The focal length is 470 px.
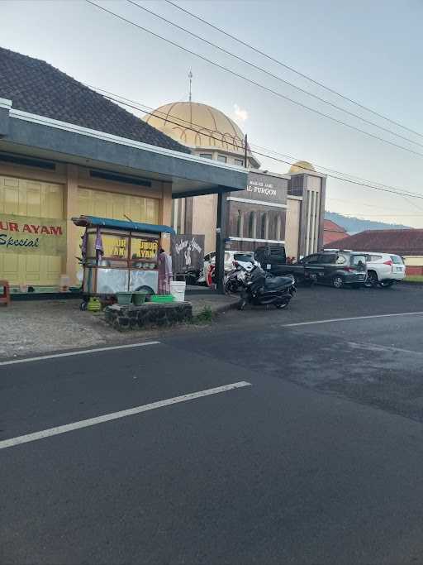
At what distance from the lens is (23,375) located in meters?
6.26

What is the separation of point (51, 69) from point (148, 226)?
8033mm

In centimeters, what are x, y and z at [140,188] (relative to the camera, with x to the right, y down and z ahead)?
(-239, -319, 1582)

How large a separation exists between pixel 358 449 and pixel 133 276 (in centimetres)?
939

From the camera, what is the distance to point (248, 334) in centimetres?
979

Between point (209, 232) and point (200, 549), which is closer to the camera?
point (200, 549)

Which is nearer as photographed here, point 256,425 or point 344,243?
point 256,425

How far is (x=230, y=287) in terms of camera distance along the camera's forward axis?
17.5 metres

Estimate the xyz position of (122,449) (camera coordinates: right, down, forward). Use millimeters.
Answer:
(-757, 1423, 3980)

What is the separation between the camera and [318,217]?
42.7 metres

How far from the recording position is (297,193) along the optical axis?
138 feet

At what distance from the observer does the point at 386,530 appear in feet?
9.54

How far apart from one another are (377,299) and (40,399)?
1598cm

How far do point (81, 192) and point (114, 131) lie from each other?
221cm

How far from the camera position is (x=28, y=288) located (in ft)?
44.3

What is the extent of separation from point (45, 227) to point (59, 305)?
2.62 metres

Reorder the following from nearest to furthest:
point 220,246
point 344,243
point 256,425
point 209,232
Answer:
point 256,425
point 220,246
point 209,232
point 344,243

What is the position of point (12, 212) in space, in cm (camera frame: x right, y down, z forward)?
(-566, -200, 1330)

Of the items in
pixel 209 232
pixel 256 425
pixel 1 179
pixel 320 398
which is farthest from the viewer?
pixel 209 232

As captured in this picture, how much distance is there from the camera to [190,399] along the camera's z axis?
529 centimetres

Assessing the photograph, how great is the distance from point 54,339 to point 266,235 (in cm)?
2912

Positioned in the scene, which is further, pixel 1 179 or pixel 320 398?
pixel 1 179

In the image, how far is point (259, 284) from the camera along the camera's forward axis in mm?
14234
